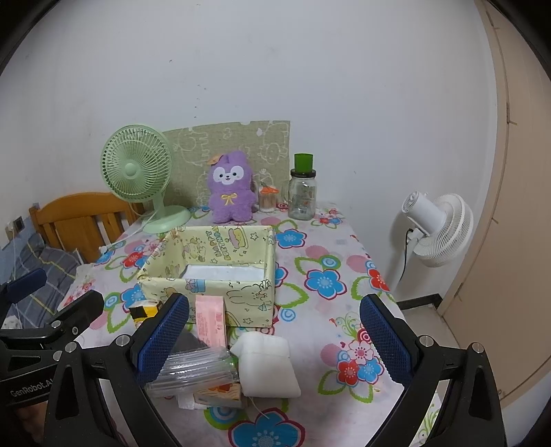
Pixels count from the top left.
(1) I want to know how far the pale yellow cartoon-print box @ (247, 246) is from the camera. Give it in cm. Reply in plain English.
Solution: Along the camera's viewing axis, the pale yellow cartoon-print box @ (247, 246) is 39.2 centimetres out.
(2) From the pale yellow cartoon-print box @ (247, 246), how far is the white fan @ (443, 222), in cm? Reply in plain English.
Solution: The vector from the pale yellow cartoon-print box @ (247, 246) to the white fan @ (443, 222) has a length of 64.6 centimetres.
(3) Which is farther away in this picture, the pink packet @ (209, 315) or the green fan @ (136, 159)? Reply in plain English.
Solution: For the pink packet @ (209, 315) versus the green fan @ (136, 159), the deeper object is the green fan.
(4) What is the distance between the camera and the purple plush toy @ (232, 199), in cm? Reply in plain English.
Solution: Seen from the camera, the purple plush toy @ (232, 199) lies at a depth of 58.1 centimetres.
